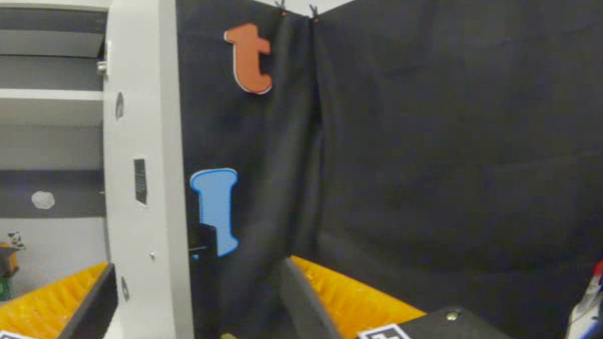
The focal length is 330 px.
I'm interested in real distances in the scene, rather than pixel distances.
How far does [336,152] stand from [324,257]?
464mm

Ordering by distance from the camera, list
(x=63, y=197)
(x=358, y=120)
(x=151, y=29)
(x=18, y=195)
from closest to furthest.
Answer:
1. (x=151, y=29)
2. (x=18, y=195)
3. (x=63, y=197)
4. (x=358, y=120)

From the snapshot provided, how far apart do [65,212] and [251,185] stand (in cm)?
59.6

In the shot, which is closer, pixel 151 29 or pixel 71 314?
pixel 71 314

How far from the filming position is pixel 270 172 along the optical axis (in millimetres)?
1099

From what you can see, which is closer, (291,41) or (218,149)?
(218,149)

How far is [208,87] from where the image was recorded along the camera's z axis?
910 millimetres

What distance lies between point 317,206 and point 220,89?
0.61 meters

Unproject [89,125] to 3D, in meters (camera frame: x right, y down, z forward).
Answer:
(-0.459, -0.104, 0.587)

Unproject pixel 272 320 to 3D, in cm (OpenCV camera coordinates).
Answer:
(-6.5, 69.5, 119.0)

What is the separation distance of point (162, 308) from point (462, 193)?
896mm

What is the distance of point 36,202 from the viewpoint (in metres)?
0.53

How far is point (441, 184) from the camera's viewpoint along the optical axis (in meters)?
0.94

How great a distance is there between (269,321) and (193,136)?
0.89m

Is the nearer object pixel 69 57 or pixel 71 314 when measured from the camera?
pixel 71 314

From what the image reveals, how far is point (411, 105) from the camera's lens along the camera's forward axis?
100.0 cm

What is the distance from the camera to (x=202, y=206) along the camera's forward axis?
0.92 m

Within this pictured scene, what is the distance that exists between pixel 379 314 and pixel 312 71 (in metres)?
1.21

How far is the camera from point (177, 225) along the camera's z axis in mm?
214

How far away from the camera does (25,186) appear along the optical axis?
0.51m

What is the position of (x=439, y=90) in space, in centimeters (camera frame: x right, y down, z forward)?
(44.8, -25.2, 92.7)

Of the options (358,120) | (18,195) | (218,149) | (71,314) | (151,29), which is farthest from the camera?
(358,120)

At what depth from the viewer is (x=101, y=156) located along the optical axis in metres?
0.64
